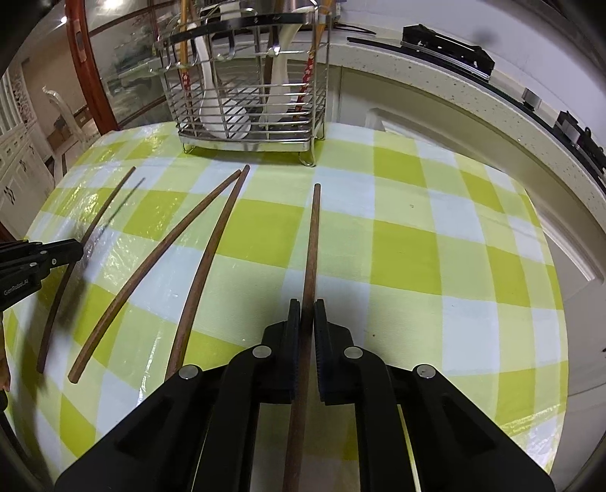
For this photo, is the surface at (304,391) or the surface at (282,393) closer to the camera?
the surface at (282,393)
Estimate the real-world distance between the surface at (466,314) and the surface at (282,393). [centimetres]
14.5cm
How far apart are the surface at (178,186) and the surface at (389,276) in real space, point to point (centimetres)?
21.3cm
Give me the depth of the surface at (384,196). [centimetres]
19.8cm
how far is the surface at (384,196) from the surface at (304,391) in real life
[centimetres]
16.8cm
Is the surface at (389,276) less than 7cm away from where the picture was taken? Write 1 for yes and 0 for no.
0
